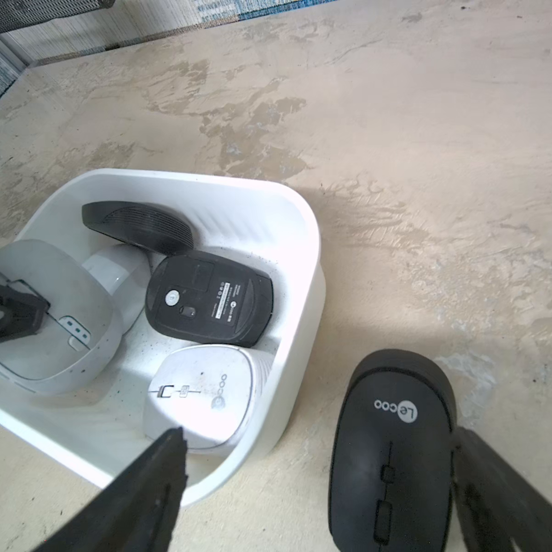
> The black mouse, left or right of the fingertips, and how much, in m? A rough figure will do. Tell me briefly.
Something like 0.03 meters to the right.
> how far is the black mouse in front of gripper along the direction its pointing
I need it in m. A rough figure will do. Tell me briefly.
Around 0.04 meters to go.
